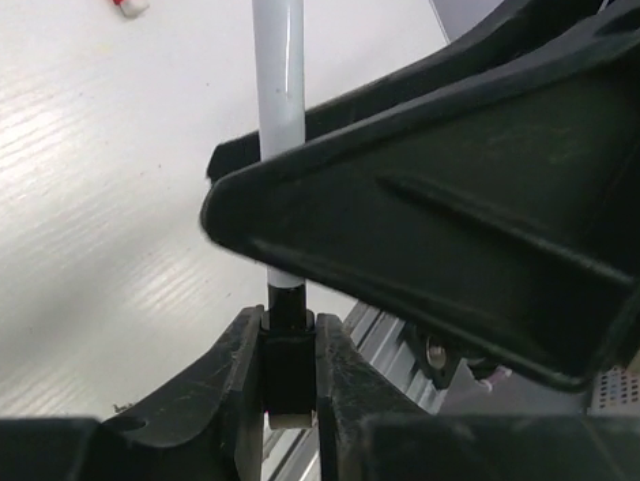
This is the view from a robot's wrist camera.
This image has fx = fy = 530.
Prompt: Determine the additional camera distance of the surface at x=226, y=166 over the surface at x=582, y=299. Answer in a sentence.
Response: Along the viewing axis, the surface at x=226, y=166 lies beyond the surface at x=582, y=299 by 0.027 meters.

Prompt: Determine the additional camera distance of the surface at x=174, y=295 over the surface at x=492, y=96. Answer in a sentence.
Response: Along the viewing axis, the surface at x=174, y=295 lies beyond the surface at x=492, y=96 by 0.183 meters.

Prompt: Determine the additional camera distance of the surface at x=296, y=334 over the surface at x=499, y=326. Answer in a sentence.
Response: Along the viewing axis, the surface at x=296, y=334 lies beyond the surface at x=499, y=326 by 0.022 meters.

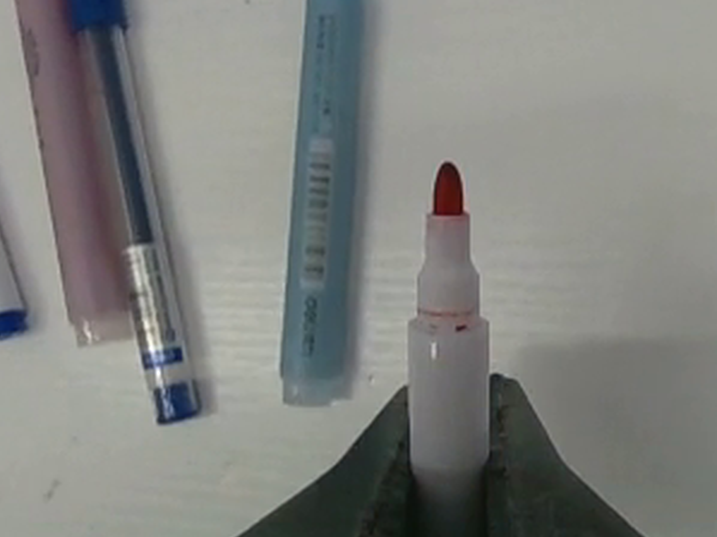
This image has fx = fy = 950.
Prompt: Determine the additional camera distance of the surface at x=214, y=46 over the surface at x=487, y=442. Answer in a sentence.
Response: Along the viewing axis, the surface at x=214, y=46 lies beyond the surface at x=487, y=442 by 0.090 meters.

Prompt: Determine the additional camera distance of the surface at x=329, y=334 over the surface at x=363, y=444. Answer in a sentence.
Response: Along the viewing axis, the surface at x=329, y=334 lies beyond the surface at x=363, y=444 by 0.074 meters.

Prompt: Determine the additional camera distance of the surface at x=260, y=264 over the surface at x=401, y=418. Answer in a sentence.
Response: Along the viewing axis, the surface at x=260, y=264 lies beyond the surface at x=401, y=418 by 0.074 meters.

